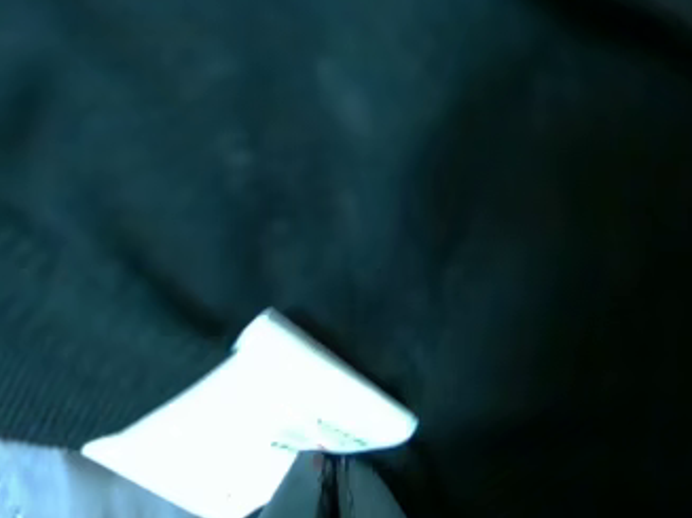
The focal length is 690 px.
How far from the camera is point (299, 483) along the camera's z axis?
8.1 centimetres

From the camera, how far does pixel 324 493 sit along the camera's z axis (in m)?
0.08

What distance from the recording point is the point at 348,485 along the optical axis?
0.265ft

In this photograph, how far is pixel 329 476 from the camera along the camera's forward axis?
8.3 cm
